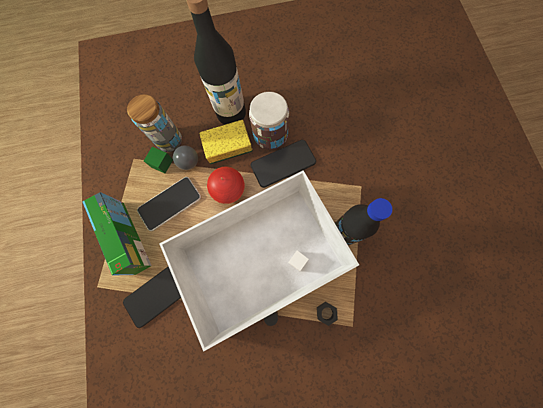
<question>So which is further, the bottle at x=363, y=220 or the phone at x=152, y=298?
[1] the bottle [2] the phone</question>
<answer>2</answer>
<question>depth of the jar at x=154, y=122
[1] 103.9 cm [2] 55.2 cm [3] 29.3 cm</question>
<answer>2</answer>
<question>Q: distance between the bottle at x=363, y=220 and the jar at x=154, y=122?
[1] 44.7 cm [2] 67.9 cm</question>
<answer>1</answer>
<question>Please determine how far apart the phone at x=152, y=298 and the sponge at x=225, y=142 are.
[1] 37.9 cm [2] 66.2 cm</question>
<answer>1</answer>
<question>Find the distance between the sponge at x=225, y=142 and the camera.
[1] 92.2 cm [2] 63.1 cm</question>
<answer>2</answer>
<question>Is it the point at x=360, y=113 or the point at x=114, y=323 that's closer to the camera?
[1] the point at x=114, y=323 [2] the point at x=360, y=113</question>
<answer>1</answer>
